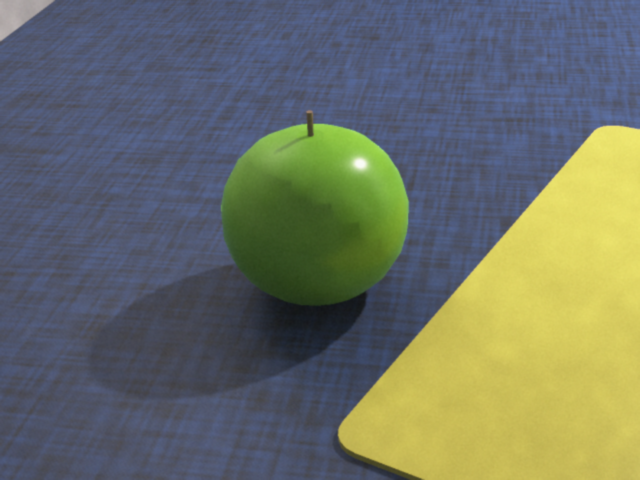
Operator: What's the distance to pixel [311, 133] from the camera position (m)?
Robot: 0.399
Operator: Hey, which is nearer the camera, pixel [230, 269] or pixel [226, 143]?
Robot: pixel [230, 269]
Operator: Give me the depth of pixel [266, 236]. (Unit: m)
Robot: 0.386
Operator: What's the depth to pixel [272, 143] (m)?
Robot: 0.400
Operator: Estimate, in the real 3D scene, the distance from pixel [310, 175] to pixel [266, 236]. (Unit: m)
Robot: 0.029
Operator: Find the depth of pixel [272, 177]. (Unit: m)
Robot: 0.387
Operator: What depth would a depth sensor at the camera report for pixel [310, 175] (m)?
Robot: 0.383
